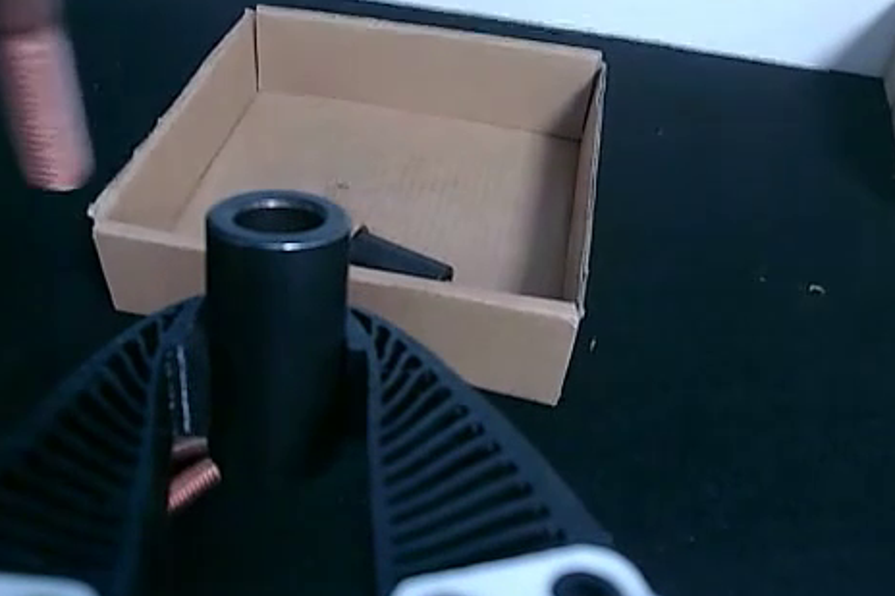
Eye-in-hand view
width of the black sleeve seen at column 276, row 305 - 1.8 centimeters
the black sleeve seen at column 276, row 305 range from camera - 11.0 centimeters
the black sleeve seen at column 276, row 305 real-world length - 3.9 centimeters
